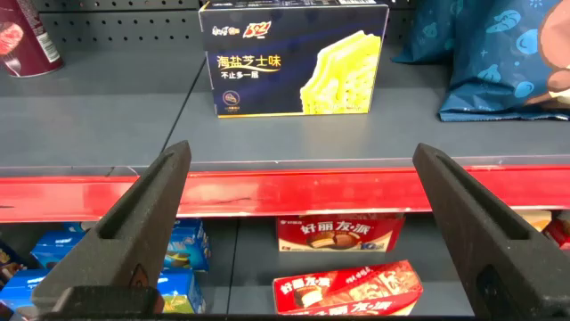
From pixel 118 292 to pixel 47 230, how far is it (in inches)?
27.57

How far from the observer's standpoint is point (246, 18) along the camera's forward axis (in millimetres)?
262

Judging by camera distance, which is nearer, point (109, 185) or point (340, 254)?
point (109, 185)

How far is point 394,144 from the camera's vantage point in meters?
0.28

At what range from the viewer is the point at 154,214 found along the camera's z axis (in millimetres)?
87

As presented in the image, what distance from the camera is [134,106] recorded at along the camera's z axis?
343mm

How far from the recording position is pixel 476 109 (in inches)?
11.91

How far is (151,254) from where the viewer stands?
85 millimetres

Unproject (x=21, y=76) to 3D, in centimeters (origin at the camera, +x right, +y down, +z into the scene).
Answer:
(-35.6, -11.1, 39.5)

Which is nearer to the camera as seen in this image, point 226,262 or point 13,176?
point 13,176

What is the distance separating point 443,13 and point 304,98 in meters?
0.22

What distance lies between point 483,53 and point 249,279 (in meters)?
0.56

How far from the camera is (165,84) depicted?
386 millimetres

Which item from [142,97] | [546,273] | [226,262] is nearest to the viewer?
[546,273]

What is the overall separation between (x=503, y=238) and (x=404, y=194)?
0.653 feet

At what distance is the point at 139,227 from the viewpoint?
0.08 metres

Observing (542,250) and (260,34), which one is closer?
(542,250)

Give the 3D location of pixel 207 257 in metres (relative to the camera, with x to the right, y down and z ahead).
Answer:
(-0.164, 0.213, 0.628)

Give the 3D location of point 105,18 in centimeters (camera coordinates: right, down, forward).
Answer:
(-27.6, -21.6, 44.9)

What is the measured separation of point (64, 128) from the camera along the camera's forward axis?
0.31 meters

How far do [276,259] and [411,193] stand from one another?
1.490ft

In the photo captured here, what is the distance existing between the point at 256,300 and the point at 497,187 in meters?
0.48

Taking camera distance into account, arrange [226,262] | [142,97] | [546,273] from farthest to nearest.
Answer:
[226,262] > [142,97] > [546,273]
